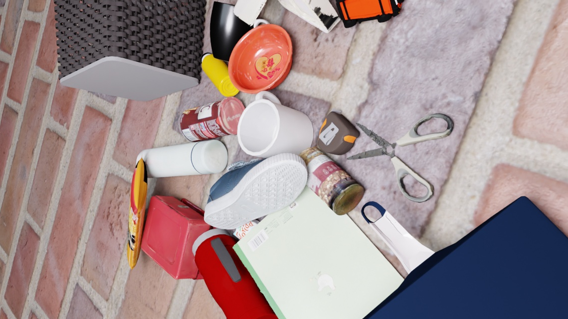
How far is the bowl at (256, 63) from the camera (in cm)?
81.8
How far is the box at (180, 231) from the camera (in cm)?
91.3
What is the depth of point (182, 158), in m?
0.918
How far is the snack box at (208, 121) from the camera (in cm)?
88.9
